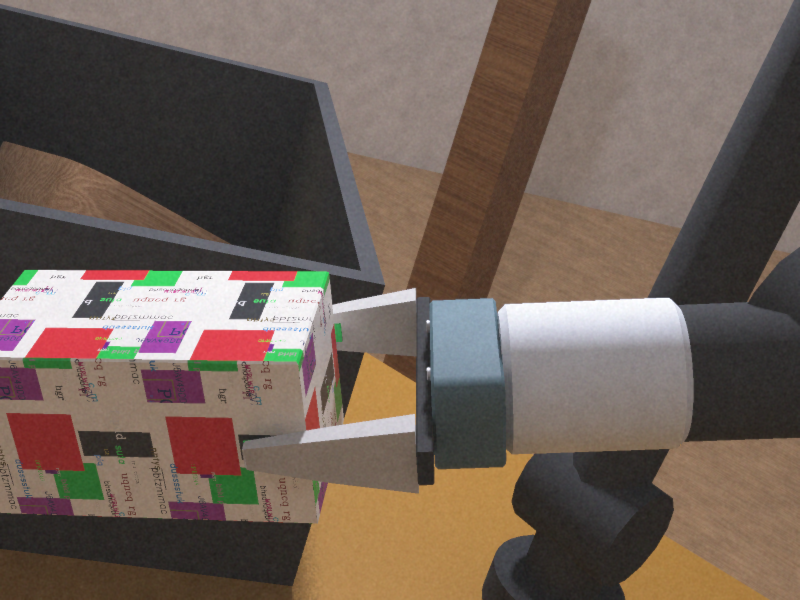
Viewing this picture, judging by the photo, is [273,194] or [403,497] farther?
[273,194]

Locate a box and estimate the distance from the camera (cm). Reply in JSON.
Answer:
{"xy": [162, 391], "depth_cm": 41.3}

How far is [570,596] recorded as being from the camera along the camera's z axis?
73.3 cm

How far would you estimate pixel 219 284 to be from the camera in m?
0.451

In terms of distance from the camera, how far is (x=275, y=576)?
2.367 ft

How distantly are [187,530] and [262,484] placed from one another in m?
0.286

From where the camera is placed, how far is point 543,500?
719mm

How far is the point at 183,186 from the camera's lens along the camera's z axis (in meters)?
1.002

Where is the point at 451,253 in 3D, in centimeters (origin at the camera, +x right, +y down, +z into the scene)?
(11.2, -10.1, 246.0)

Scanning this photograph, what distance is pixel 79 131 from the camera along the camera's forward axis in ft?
3.171

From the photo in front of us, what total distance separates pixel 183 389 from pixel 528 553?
15.86 inches

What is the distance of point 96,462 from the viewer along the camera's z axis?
43.4 cm

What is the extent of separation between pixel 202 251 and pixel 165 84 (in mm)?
390

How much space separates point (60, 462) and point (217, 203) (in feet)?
1.959

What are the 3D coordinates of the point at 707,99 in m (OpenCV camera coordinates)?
(1.127, -0.735, 4.161)

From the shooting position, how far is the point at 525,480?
2.389ft

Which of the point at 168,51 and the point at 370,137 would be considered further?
the point at 370,137

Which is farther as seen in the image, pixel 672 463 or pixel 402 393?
pixel 672 463
